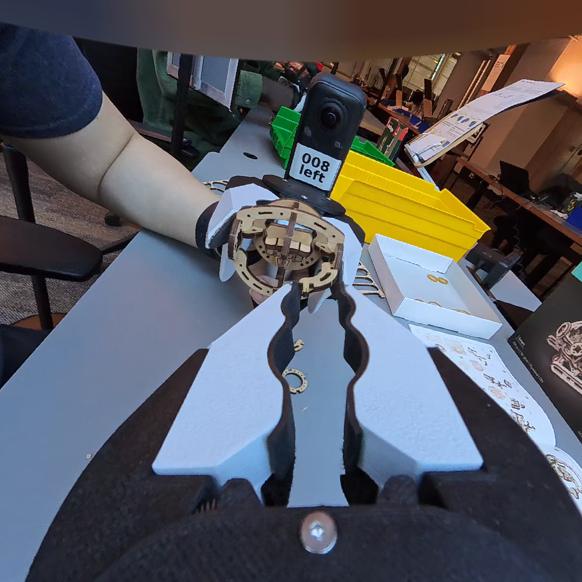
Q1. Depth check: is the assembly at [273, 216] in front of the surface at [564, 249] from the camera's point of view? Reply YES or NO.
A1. YES

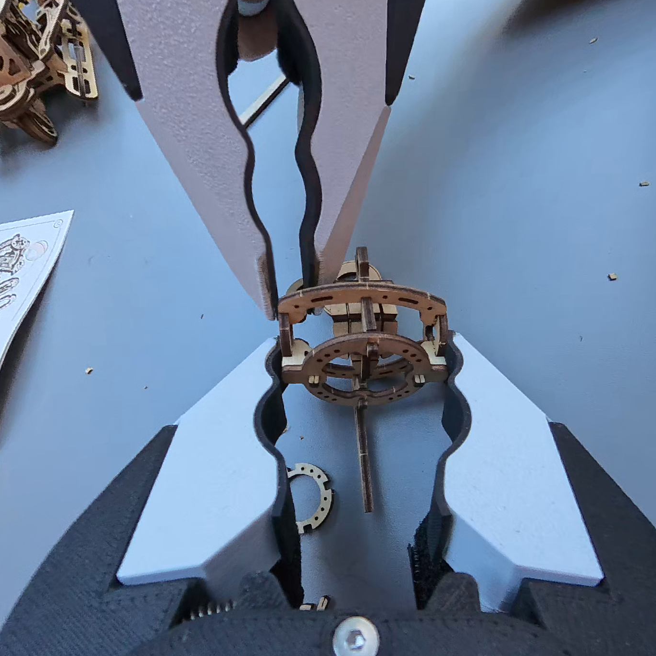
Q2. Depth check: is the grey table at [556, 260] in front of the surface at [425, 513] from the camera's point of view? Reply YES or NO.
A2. NO

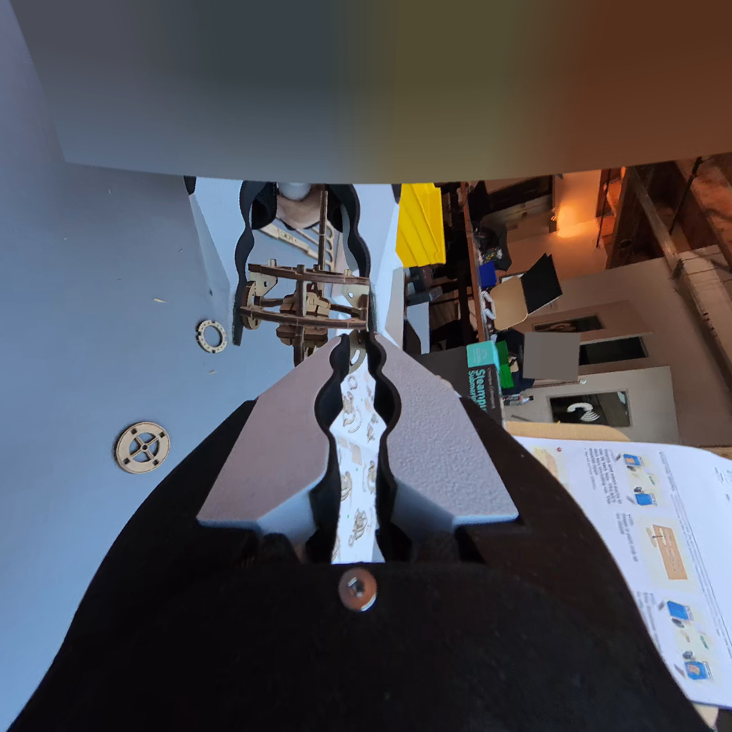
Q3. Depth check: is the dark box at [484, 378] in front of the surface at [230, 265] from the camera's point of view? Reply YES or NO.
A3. NO

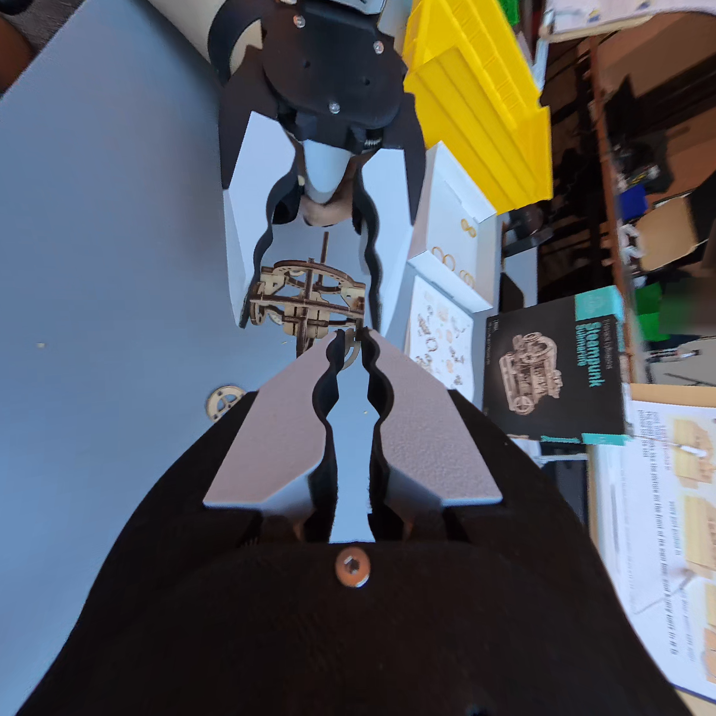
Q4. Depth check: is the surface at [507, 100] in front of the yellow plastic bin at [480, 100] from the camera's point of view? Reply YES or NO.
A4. NO

